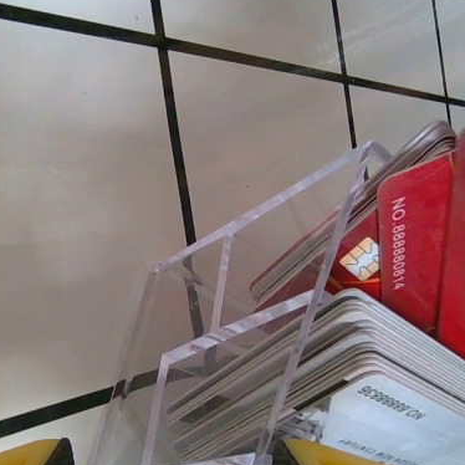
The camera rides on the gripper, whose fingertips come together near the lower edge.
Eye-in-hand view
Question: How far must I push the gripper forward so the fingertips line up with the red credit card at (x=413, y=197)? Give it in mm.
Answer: 27 mm

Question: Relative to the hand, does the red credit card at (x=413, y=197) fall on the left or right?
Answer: Right

